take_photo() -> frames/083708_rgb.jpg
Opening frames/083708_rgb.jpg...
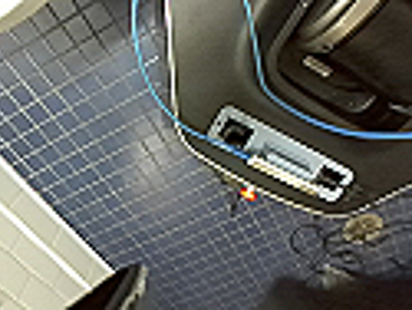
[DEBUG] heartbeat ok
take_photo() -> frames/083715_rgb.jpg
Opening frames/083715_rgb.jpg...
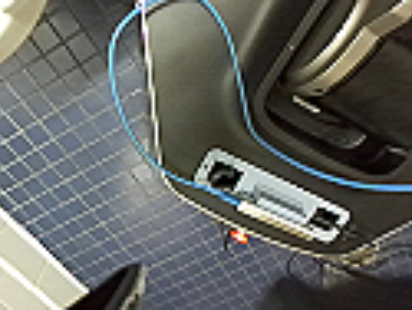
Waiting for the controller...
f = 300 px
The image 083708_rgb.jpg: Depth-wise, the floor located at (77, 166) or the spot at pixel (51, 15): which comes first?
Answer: spot at pixel (51, 15)
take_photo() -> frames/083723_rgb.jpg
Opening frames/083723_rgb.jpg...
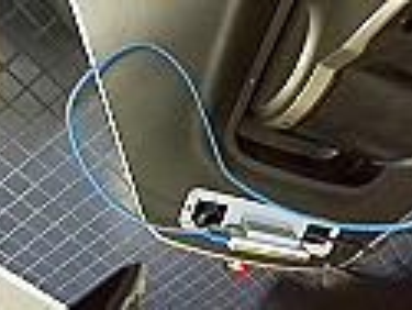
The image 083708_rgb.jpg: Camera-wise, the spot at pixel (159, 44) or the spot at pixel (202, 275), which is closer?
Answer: spot at pixel (159, 44)
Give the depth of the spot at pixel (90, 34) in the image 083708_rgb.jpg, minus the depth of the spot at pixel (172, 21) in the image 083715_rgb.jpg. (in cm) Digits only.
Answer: 32.3
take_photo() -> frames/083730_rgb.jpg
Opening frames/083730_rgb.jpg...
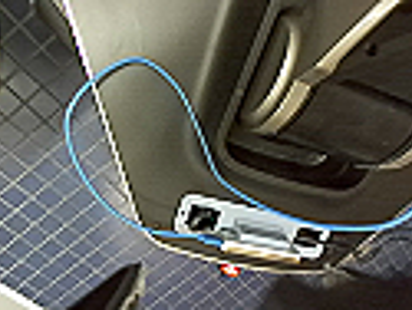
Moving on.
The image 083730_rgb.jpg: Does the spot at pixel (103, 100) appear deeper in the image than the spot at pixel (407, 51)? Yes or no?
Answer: yes
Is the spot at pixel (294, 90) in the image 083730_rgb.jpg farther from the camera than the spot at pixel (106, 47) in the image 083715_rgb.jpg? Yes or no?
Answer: no
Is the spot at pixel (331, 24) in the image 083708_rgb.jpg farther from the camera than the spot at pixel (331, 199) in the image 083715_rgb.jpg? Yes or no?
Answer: no
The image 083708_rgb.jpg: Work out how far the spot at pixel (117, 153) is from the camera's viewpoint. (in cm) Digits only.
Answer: 75.2
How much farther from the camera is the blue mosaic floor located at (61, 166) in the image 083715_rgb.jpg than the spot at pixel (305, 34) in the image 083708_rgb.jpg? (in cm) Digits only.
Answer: 37.5
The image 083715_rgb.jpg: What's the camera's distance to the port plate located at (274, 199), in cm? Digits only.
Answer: 37.0
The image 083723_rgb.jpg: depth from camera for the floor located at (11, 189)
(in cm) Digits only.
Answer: 62.9
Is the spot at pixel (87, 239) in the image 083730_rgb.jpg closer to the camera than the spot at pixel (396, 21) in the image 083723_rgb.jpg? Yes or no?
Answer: no
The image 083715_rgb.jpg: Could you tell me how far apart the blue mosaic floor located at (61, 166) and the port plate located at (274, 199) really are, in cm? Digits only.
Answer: 54.1
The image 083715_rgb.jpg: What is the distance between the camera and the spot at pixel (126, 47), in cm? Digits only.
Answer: 60.3
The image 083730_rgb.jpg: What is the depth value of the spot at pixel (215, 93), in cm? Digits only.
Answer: 33.2
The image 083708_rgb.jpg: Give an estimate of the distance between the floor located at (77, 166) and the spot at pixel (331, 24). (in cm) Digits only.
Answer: 67.7
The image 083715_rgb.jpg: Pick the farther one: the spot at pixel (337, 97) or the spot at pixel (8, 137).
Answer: spot at pixel (8, 137)
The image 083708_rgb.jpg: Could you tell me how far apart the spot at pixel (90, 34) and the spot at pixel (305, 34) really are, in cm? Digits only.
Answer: 48.9
